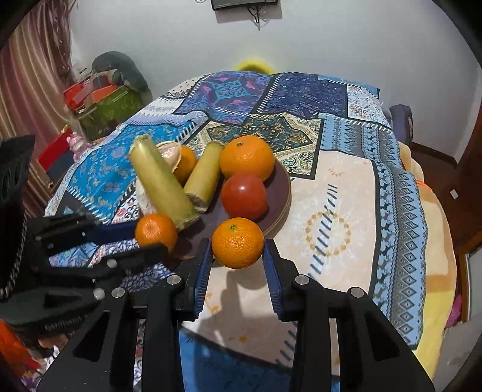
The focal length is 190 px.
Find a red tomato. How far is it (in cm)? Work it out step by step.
Location: (243, 194)
Opposite edges: (221, 197), (267, 197)
Size in pixels = 267 - 221 = 46 px
Physical size: about 4.5 cm
Distance from the camera = focal length * physical size / size in pixels = 190 * 4.5 / 46 = 18.6 cm
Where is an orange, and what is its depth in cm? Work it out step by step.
Location: (238, 240)
Opposite edges: (211, 243), (263, 243)
Size in pixels = 263 - 211 = 52 px
Physical size: about 3.2 cm
Distance from the camera = focal length * physical size / size in pixels = 190 * 3.2 / 52 = 11.7 cm
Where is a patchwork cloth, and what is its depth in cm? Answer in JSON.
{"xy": [355, 226], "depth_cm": 17.8}
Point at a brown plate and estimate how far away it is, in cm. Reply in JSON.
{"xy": [278, 184], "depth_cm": 21.9}
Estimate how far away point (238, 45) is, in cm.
90.9
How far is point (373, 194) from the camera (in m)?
0.194
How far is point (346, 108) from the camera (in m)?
0.333
